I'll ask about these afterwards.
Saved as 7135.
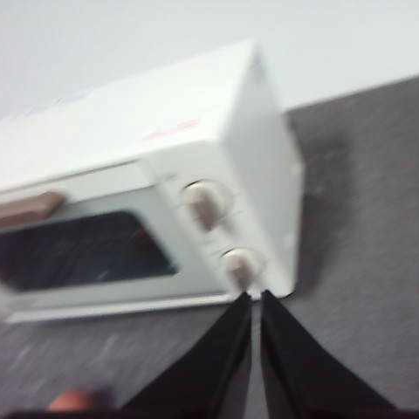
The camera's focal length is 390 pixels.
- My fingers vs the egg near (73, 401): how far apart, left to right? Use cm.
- 16.1 centimeters to the left.
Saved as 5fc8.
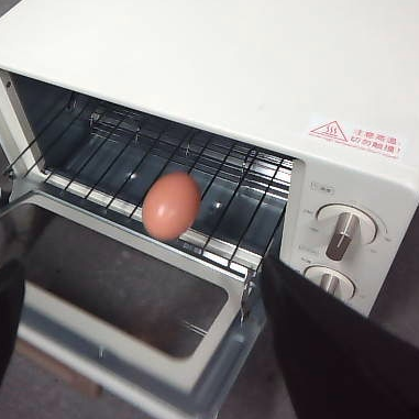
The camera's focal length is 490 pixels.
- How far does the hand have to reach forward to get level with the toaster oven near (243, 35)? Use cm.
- 29.0 centimeters.
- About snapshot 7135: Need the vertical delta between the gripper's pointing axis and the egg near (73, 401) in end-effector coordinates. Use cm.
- 21.6 centimeters down.
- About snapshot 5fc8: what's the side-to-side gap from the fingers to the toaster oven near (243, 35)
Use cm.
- 7.9 centimeters to the right.
